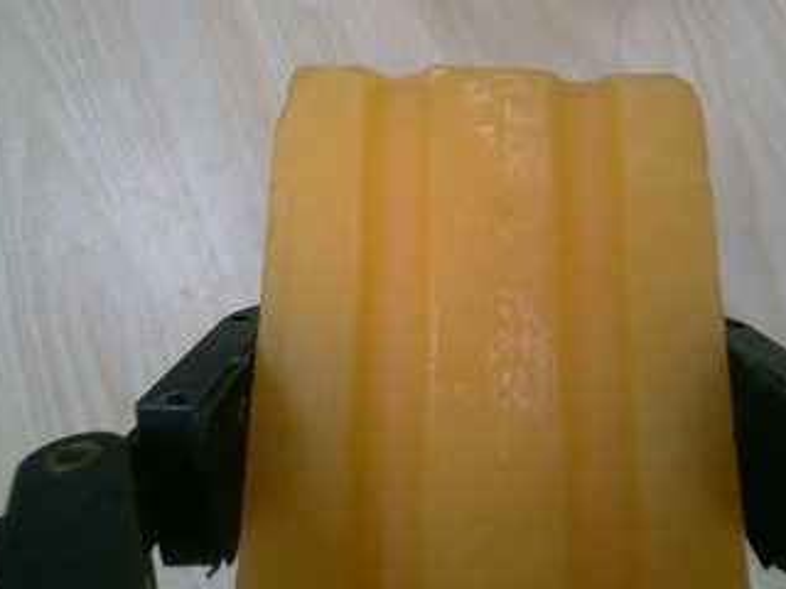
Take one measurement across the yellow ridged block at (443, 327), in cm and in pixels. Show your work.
Physical size ≈ 6.7 cm
Endpoints: (261, 327), (720, 327)
Apparent size = 720 - 261 = 459 px
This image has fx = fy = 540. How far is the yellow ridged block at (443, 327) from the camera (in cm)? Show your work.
Depth = focal length * physical size / apparent size = 540 * 6.7 / 459 = 7.9 cm
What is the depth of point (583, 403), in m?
0.075
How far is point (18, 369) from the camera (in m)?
0.145
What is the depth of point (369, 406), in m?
0.075
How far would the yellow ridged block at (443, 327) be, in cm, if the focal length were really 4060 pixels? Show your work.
Depth = focal length * physical size / apparent size = 4060 * 6.7 / 459 = 59.3 cm
